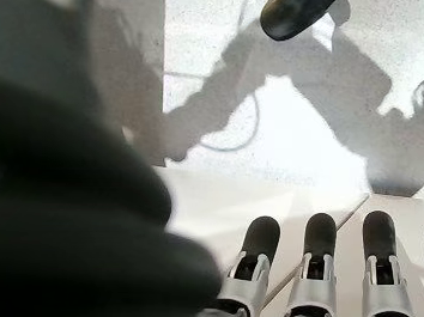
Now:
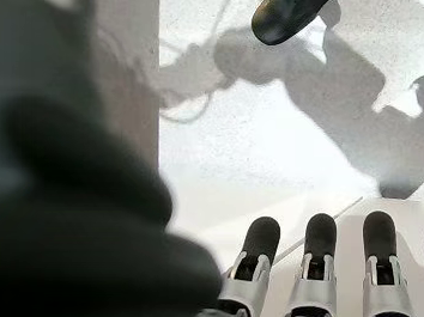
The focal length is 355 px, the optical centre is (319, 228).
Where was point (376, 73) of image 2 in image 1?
[383, 72]
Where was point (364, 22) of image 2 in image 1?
[373, 20]
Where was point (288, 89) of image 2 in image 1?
[294, 85]
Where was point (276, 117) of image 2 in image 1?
[282, 113]
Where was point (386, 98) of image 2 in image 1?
[393, 97]
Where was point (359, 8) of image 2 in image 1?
[369, 7]
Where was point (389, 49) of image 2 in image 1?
[397, 49]
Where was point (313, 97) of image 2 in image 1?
[319, 94]
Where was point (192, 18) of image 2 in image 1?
[199, 11]
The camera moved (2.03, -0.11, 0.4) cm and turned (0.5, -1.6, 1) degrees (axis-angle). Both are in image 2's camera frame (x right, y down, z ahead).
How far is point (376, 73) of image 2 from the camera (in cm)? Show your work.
Match in image 1: (383, 72)
Lens distortion: small
Corrected for the turn = (383, 72) rotated by (-0.5, 1.6, -1) degrees = (390, 74)
Disparity in x = 390 - 376 = 14 px
Pixels from centre = 390 - 319 = 71 px
Depth = (focal length · move right - pixels from centre · move ahead) / disparity = (355 · 2.03 - 71 · 0.4) / 14 = (720.65 - 28.4) / 14 = 692.25 / 14 = 49.4 cm
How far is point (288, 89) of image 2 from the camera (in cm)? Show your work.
Match in image 1: (294, 85)
Lens distortion: small
Corrected for the turn = (294, 85) rotated by (-0.5, 1.6, -1) degrees = (302, 89)
Disparity in x = 302 - 288 = 14 px
Pixels from centre = 302 - 319 = -17 px
Depth = (focal length · move right - pixels from centre · move ahead) / disparity = (355 · 2.03 - (-17) · 0.4) / 14 = (720.65 - (-6.8)) / 14 = 727.45 / 14 = 52.0 cm
